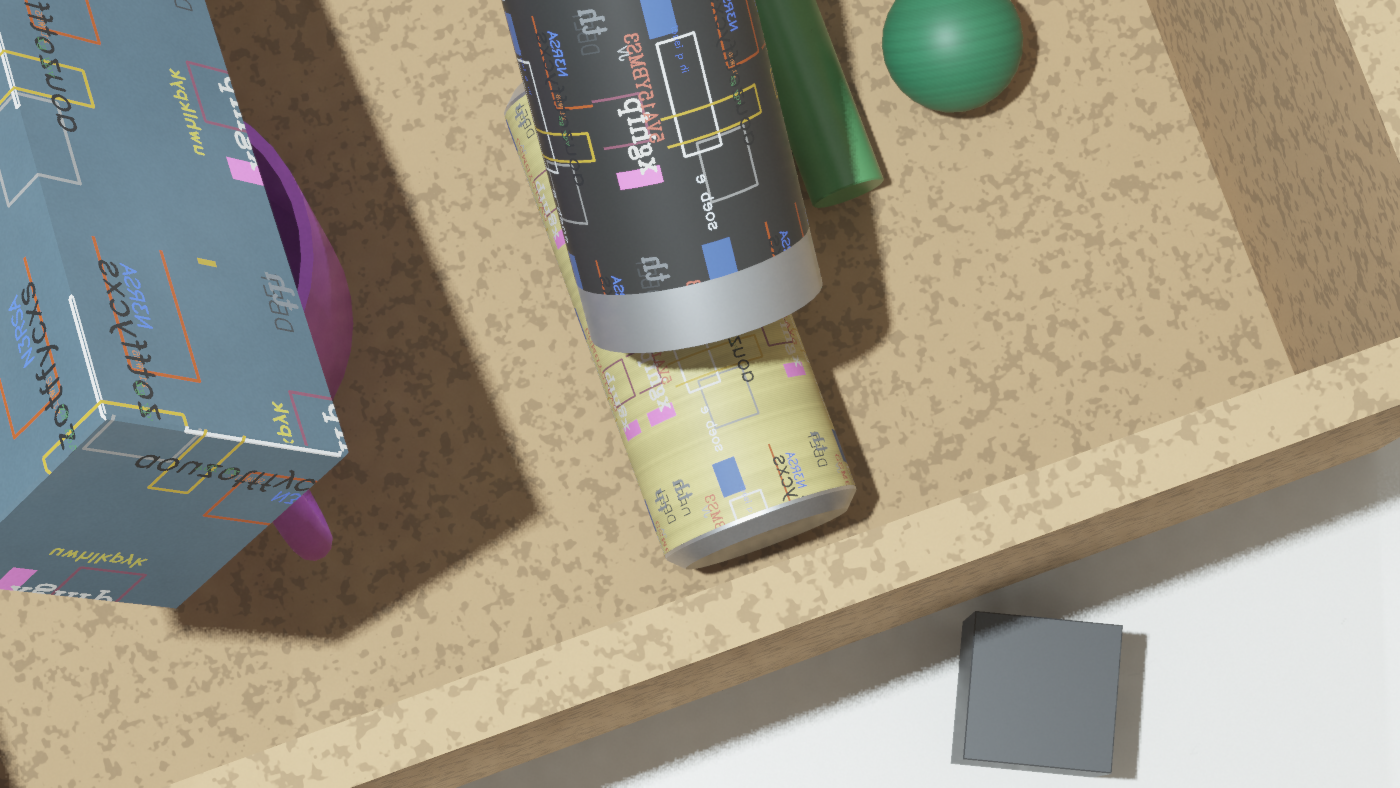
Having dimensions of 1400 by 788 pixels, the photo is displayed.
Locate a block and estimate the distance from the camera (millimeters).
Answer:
(1037,694), 824 millimeters

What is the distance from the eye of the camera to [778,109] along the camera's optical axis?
773mm

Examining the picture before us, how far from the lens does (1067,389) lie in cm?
87.1

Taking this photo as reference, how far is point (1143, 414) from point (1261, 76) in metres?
0.113

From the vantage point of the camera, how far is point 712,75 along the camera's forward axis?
751 mm

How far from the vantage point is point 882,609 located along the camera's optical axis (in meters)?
0.758

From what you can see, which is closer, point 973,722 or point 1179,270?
point 973,722

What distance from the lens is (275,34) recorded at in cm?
88.4

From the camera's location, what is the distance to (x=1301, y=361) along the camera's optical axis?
86.0cm

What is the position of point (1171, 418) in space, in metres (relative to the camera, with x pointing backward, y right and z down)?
(-0.870, 0.128, 0.007)

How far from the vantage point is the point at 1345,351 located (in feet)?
2.664

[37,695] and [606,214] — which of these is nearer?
[606,214]

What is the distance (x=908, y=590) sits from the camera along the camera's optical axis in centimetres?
72.0

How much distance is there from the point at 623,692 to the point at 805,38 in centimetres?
22.9

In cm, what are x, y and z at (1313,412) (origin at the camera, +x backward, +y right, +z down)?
(-70.2, 13.4, 0.4)

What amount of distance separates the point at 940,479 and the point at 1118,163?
0.100 metres

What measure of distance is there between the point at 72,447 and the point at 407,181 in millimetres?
245

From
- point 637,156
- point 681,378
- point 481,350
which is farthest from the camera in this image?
point 481,350
